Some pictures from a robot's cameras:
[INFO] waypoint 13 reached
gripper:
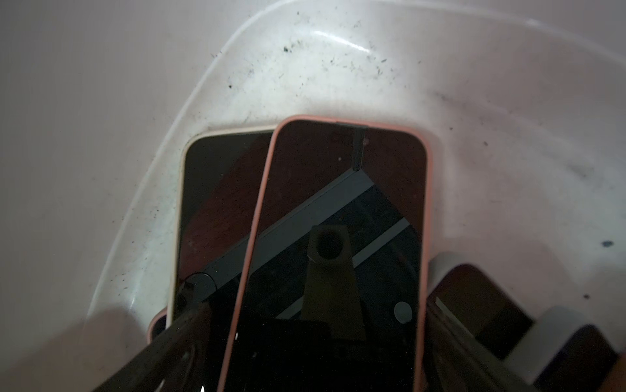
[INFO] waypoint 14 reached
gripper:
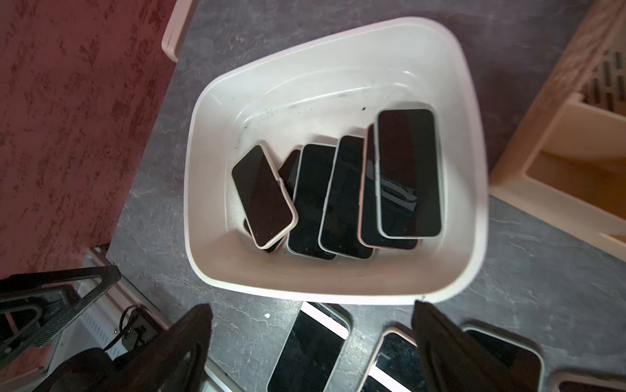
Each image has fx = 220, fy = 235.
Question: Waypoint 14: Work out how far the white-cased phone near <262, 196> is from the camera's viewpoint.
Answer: 0.332 metres

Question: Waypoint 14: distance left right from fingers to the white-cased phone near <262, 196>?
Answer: Left: 0.072 metres

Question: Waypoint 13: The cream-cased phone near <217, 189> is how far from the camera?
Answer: 0.118 metres

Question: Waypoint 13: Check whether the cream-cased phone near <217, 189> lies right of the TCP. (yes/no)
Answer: No

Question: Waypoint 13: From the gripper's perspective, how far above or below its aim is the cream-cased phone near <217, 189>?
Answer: Up: 0.037 metres

